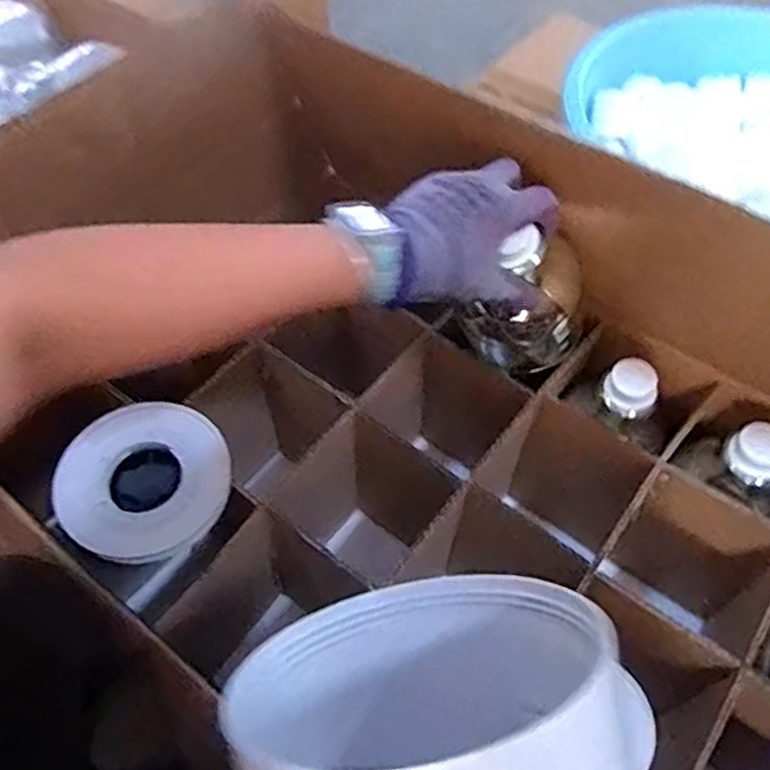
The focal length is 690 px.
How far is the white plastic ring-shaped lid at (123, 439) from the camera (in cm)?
52.0
